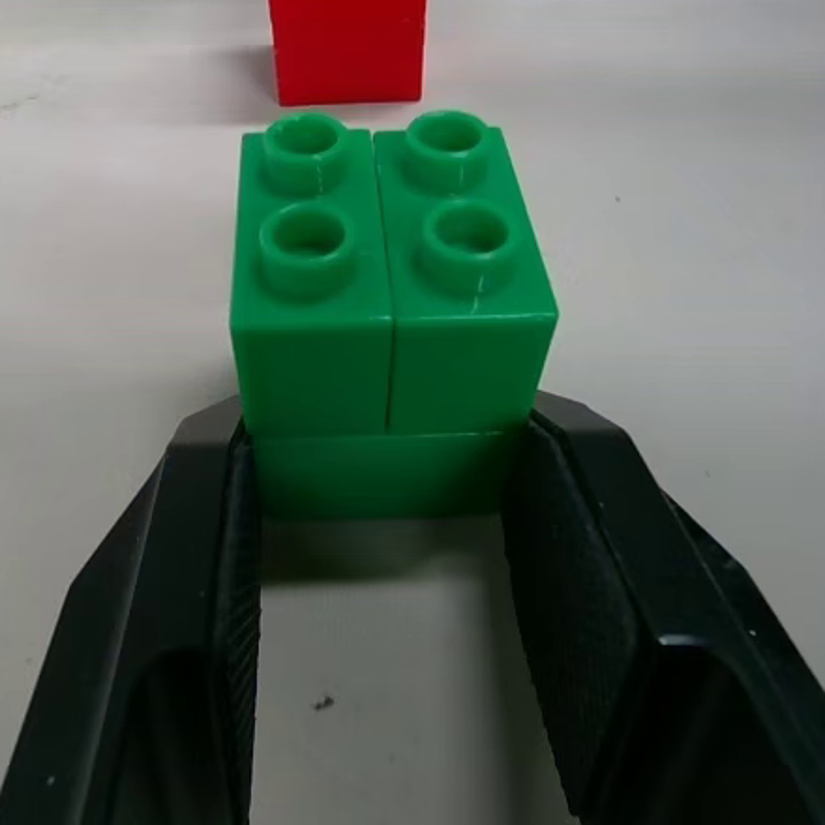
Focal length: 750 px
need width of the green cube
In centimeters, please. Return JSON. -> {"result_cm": 3}
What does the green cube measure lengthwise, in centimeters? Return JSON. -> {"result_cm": 5}
